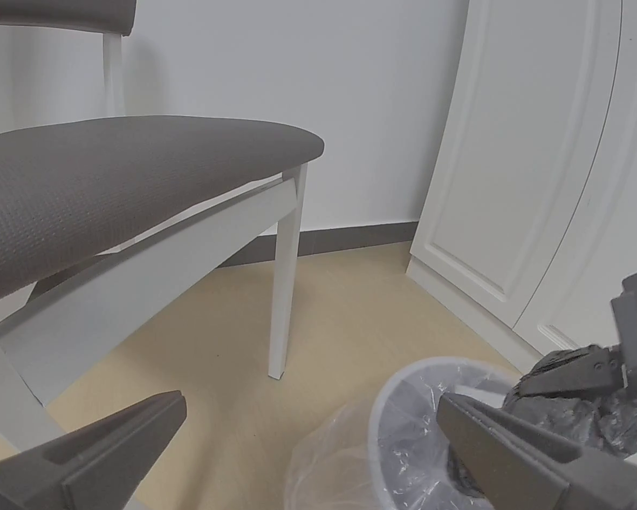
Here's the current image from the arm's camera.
- Is the spot at pixel (467, 238) nearer than 100 centimetres to the camera or not? Answer yes or no.
- Yes
- Let me know the depth of the spot at pixel (454, 278). Round it. Don't use digits.
- Seventy-five centimetres
- Q: distance between the spot at pixel (301, 383) and the spot at pixel (416, 285)? Round it. Don't use digits.
- Fifty-four centimetres
- Now find how far the spot at pixel (457, 109) is from the spot at pixel (333, 82). Round it. Don't use digits.
- Thirty-five centimetres
- Checking: how far is the spot at pixel (467, 238) from the spot at pixel (454, 278)? Round it. Don't use digits.
- Twelve centimetres
- Can you tell how far the spot at pixel (457, 109) is from the camera? Round it. Don't use digits.
- Sixty-six centimetres
- From where this photo was taken, how far away is the spot at pixel (197, 72)? Round it. Don't use digits.
- Fifty-four centimetres
- Is the spot at pixel (333, 82) less than 100 centimetres away from where the picture was taken? Answer yes or no.
- Yes
